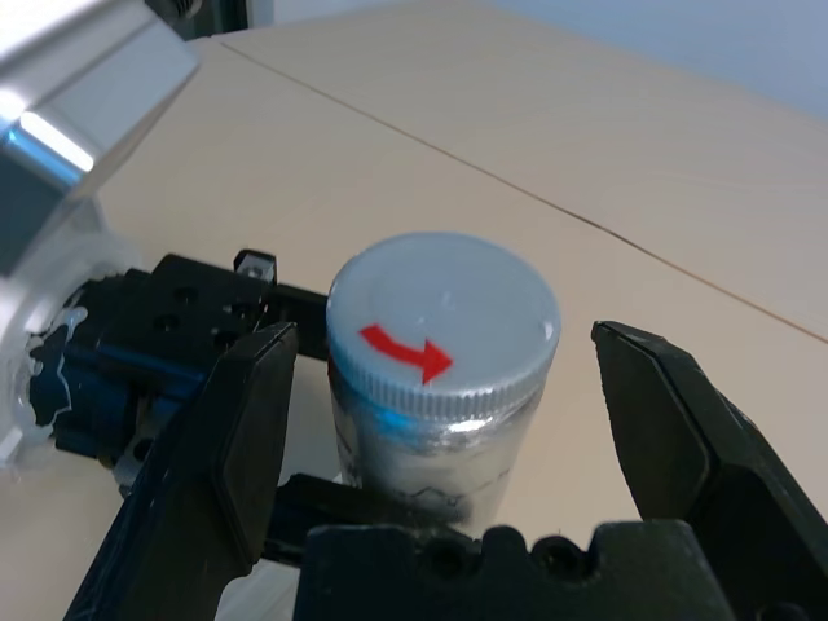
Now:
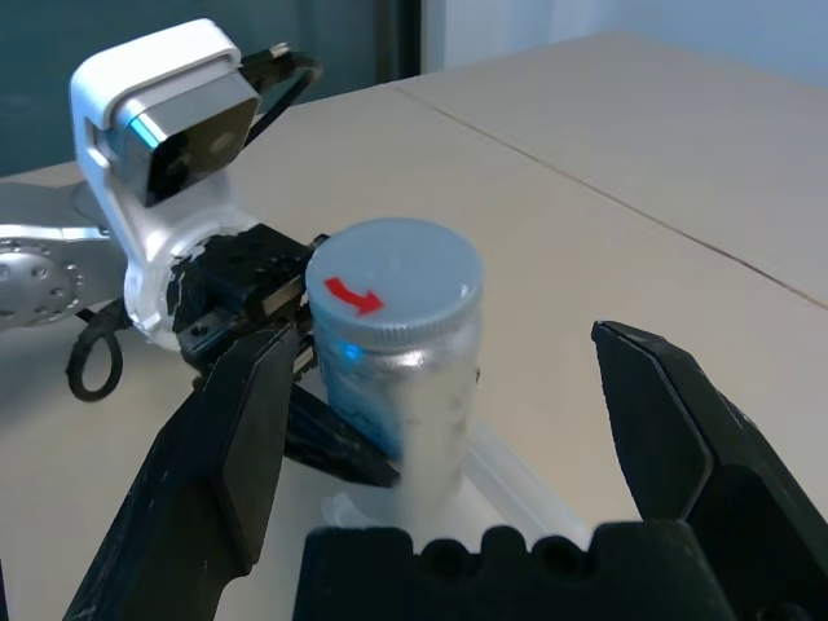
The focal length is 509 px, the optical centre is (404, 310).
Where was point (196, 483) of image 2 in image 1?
on the gripper
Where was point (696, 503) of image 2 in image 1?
on the gripper
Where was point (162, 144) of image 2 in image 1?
moved
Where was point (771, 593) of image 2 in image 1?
on the gripper
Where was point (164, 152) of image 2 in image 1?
moved
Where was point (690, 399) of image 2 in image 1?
on the gripper
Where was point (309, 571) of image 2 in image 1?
on the gripper
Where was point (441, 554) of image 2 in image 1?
on the gripper
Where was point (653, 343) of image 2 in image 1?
on the gripper
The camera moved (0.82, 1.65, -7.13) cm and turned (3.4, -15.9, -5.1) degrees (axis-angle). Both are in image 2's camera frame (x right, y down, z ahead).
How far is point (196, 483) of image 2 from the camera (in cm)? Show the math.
Same point in image 1: it moves with the camera, so can't triangulate
Depth ≈ 7.0 cm
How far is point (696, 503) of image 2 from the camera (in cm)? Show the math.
Same point in image 1: it moves with the camera, so can't triangulate
Depth ≈ 7.9 cm
